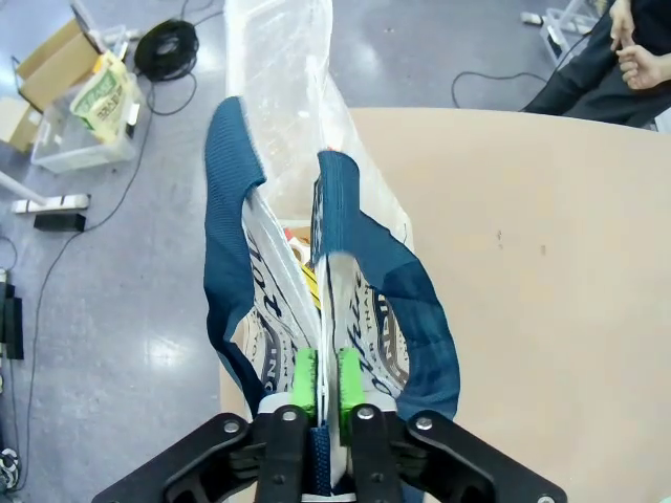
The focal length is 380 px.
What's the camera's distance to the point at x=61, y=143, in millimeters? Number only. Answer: 1439
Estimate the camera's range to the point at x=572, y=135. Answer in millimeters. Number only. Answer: 449
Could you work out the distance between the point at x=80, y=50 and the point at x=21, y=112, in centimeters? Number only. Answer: 42.4
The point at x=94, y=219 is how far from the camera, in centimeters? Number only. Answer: 145.6
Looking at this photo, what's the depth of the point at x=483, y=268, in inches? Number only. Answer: 16.4
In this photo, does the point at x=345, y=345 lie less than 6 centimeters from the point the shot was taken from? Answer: no
